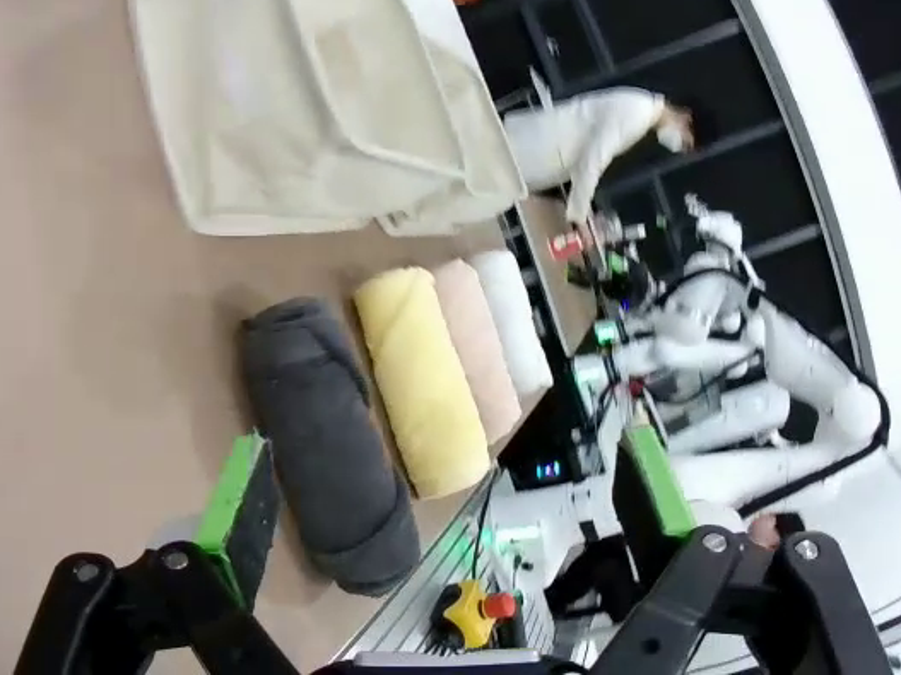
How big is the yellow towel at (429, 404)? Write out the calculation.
True span ≈ 20.8 cm
Endpoints: (386, 274), (458, 490)
Apparent span = sqrt((458 - 386)^2 + (490 - 274)^2) = 228 px
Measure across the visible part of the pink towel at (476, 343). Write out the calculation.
True span ≈ 20.7 cm
Endpoints: (449, 263), (507, 431)
Apparent span = sqrt((507 - 449)^2 + (431 - 263)^2) = 178 px
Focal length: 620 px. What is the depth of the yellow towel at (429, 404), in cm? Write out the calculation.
Depth = focal length * true span / apparent span = 620 * 20.8 / 228 = 56.6 cm
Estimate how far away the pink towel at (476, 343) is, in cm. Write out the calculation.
Depth = focal length * true span / apparent span = 620 * 20.7 / 178 = 72.1 cm
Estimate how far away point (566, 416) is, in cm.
211.2
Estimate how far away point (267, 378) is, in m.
0.385
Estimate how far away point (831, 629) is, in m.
0.069
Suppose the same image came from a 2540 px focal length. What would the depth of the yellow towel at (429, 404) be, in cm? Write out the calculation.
Depth = focal length * true span / apparent span = 2540 * 20.8 / 228 = 231.7 cm
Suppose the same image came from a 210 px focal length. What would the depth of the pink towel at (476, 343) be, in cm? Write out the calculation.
Depth = focal length * true span / apparent span = 210 * 20.7 / 178 = 24.4 cm
